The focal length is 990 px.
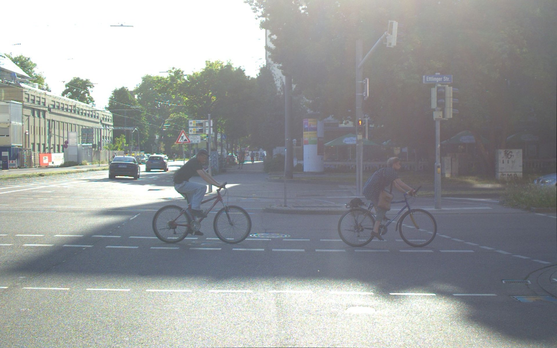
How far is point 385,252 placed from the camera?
53.5ft

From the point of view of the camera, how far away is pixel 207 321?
957 cm

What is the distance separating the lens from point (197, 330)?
8.92 meters

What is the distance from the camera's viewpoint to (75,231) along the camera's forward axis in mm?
19367

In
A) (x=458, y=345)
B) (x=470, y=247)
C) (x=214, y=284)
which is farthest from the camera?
(x=470, y=247)

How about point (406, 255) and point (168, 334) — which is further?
point (406, 255)

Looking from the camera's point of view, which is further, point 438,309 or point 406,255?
point 406,255

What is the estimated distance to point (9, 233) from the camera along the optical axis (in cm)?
1870

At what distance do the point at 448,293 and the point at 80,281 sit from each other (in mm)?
4471

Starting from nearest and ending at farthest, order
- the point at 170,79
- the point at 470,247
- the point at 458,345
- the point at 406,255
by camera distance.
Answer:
1. the point at 458,345
2. the point at 406,255
3. the point at 470,247
4. the point at 170,79

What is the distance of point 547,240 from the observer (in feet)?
60.2

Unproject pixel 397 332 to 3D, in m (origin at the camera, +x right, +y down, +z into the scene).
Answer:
(1.11, 1.47, 9.07)

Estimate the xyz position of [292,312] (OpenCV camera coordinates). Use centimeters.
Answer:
(16, 143, 1009)

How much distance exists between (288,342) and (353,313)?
1.93 meters

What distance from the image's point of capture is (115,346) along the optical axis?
8131 mm

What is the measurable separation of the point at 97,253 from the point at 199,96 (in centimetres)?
6429

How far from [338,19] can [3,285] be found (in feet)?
117

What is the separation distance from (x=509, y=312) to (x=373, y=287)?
2111 millimetres

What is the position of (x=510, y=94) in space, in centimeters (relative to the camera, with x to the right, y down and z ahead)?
(1110, -357, 4713)

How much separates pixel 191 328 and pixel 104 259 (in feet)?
19.7

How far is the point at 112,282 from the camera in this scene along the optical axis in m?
12.1

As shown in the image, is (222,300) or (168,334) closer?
(168,334)

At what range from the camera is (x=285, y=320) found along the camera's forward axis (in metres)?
9.60
